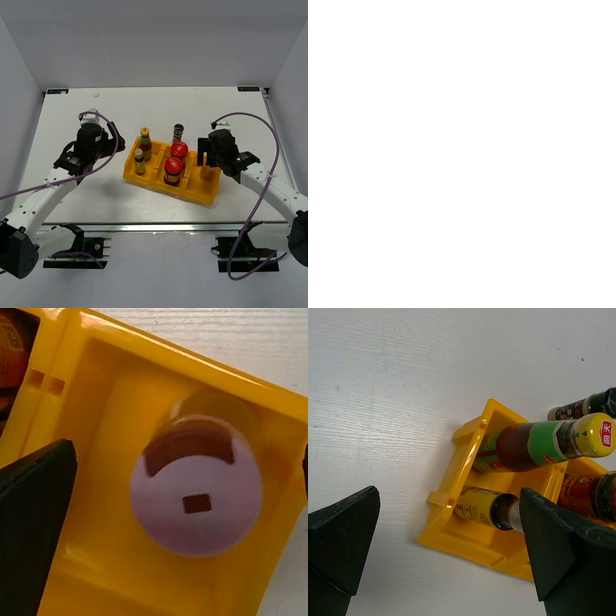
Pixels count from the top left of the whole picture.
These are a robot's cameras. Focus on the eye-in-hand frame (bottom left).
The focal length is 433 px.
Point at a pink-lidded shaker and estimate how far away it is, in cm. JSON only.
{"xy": [196, 487], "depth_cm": 14.6}
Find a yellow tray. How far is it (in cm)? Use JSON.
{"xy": [104, 364], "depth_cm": 21.4}
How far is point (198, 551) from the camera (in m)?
0.15
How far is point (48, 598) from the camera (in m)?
0.24
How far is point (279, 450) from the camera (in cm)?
19.8
